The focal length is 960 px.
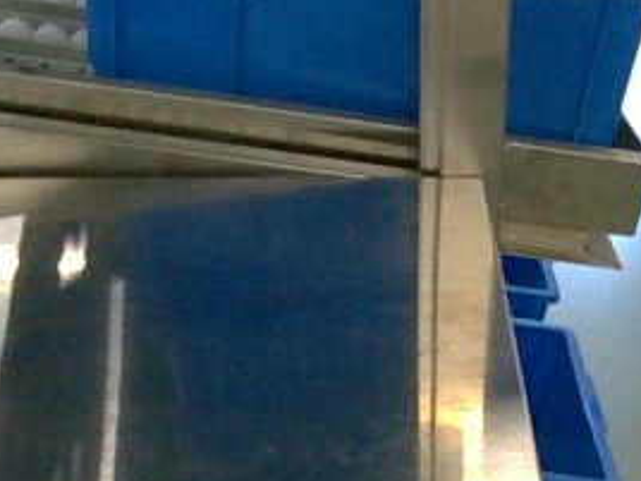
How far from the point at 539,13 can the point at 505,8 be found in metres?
0.100

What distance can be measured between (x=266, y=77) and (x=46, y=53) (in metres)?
0.279

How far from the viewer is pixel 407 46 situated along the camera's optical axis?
80.6 cm

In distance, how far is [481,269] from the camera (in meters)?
0.618

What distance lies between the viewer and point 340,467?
0.436 metres

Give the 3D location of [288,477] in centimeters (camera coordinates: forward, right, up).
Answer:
(43.2, -1.5, -10.8)

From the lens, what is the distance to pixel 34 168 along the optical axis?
0.795m

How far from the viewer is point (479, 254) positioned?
63.6cm

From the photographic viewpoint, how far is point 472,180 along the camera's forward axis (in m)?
0.744

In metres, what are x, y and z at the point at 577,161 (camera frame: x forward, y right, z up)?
(0.796, 0.215, 0.066)

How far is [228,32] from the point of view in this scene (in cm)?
82.5

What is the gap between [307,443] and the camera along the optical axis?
17.90 inches

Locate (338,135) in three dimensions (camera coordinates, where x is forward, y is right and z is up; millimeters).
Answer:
(796, 16, 85)

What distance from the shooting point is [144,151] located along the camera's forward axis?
781mm
